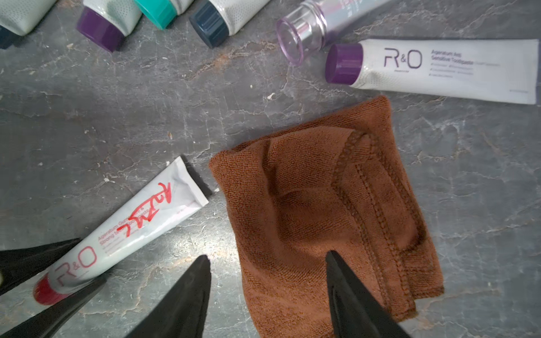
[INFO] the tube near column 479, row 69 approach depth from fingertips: 0.102 m.
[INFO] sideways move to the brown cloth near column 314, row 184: Right by 0.031 m.
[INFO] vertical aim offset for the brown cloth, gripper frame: Up by 0.021 m.
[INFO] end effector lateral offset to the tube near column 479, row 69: Right by 0.165 m.
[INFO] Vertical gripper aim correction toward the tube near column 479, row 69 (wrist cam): Up.
